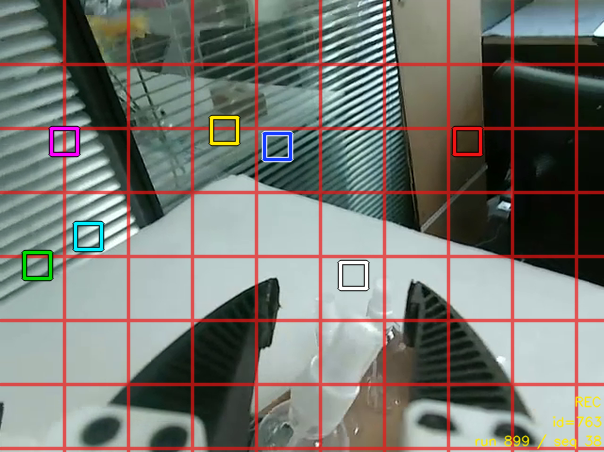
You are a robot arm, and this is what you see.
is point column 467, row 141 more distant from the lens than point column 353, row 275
Yes
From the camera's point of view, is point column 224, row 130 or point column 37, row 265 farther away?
Point column 224, row 130
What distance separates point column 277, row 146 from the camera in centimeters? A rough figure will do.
Approx. 97 centimetres
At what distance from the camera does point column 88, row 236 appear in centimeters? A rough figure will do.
Approx. 71 centimetres
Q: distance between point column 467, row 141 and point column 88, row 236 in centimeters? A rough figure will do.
Approx. 110 centimetres
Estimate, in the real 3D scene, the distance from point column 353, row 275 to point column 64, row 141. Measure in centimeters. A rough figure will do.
Approx. 47 centimetres
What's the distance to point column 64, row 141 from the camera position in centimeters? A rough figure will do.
Approx. 65 centimetres
